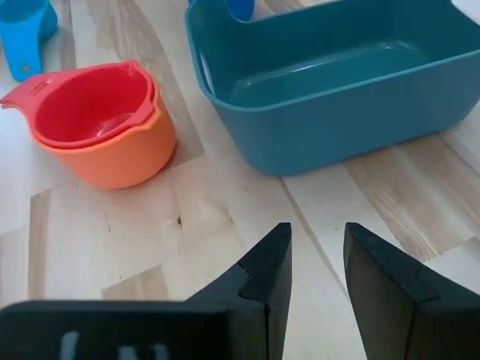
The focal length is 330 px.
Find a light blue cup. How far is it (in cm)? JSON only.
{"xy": [25, 18], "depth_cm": 36.3}
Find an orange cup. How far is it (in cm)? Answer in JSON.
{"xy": [118, 163], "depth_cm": 20.8}
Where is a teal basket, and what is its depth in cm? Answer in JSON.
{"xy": [336, 79], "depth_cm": 28.6}
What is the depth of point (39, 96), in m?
0.22
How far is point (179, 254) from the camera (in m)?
0.20
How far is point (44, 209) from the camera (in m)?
0.23
